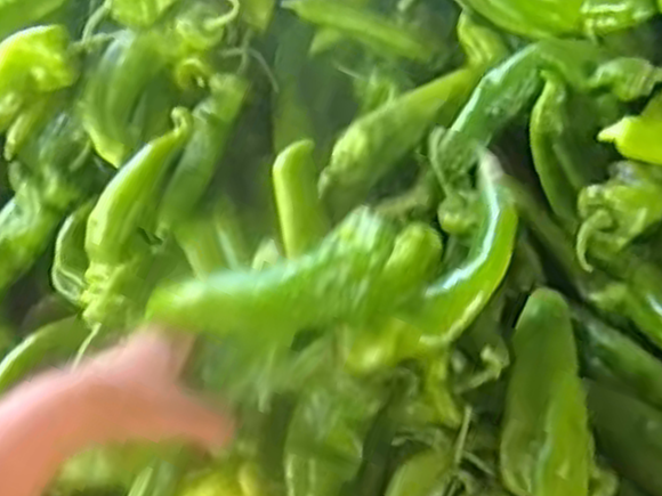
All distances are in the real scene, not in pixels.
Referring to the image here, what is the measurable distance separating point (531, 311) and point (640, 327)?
0.071 meters

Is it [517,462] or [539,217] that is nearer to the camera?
[517,462]

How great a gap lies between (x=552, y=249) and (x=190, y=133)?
11.35 inches

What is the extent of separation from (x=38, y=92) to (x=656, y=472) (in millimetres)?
519

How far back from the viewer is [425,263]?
2.055 feet

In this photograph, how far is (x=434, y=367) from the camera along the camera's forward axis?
56.1 centimetres

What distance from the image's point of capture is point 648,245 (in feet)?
2.119

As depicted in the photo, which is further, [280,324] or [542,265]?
[542,265]

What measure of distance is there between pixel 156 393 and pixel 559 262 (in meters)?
0.323

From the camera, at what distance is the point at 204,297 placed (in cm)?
52.0

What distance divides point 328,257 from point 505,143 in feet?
0.751

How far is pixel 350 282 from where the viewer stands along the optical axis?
528 mm

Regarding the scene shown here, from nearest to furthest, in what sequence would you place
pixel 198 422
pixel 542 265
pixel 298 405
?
pixel 198 422 < pixel 298 405 < pixel 542 265

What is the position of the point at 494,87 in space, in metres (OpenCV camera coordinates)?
(0.120, -0.120, 0.647)

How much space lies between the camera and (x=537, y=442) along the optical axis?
0.548m

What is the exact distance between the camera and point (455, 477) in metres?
0.563

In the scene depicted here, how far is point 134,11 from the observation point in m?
0.650

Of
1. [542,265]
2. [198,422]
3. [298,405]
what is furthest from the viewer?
[542,265]

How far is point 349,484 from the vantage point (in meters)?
0.571

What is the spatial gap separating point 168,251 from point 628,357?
351mm

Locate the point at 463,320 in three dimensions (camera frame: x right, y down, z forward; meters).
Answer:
(0.081, 0.044, 0.557)

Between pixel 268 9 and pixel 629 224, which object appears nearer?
pixel 629 224

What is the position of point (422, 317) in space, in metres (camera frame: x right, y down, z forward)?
(0.056, 0.043, 0.561)
